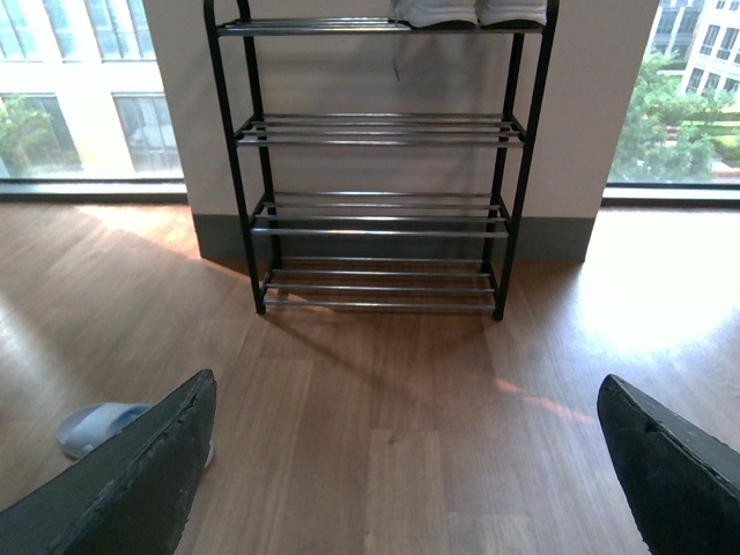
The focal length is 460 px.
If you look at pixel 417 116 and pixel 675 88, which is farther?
pixel 675 88

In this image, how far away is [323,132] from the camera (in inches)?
37.73

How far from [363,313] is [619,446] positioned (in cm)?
84.5

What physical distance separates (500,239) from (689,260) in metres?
0.455

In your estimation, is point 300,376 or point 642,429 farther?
point 300,376

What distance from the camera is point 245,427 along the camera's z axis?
28.09 inches

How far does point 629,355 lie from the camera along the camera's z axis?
2.731 ft

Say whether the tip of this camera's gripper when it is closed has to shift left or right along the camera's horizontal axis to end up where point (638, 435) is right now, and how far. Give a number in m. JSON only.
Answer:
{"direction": "right", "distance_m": 0.041}

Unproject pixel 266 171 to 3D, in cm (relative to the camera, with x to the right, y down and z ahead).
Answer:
(-23.6, -25.3, 104.6)

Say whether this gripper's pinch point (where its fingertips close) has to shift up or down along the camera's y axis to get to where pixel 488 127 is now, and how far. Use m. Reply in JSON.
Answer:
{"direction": "up", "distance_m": 0.340}

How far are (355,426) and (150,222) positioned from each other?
928mm

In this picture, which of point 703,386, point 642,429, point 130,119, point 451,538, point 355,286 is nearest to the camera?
point 642,429

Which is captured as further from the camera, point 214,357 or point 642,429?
point 214,357

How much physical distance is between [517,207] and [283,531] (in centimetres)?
62.8

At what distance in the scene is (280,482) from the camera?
63.8 cm

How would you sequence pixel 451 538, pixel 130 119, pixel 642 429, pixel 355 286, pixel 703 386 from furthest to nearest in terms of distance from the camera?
1. pixel 130 119
2. pixel 355 286
3. pixel 703 386
4. pixel 451 538
5. pixel 642 429

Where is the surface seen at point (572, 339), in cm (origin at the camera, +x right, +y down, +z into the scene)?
(38.2, 10.6, 86.5)

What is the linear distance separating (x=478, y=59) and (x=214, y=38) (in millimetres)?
482

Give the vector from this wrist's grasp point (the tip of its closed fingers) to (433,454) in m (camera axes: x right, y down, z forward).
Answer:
(0.083, 0.227, 0.566)

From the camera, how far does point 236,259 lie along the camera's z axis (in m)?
1.123

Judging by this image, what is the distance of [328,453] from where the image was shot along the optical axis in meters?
0.673

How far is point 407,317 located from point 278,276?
1.068ft

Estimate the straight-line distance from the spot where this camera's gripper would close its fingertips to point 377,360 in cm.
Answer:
73.4

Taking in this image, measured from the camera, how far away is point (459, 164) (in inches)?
40.36

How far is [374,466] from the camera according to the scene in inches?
25.74

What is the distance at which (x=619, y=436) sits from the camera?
0.087 metres

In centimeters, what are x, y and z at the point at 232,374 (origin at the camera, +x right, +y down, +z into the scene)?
(-24.0, 15.9, 80.2)
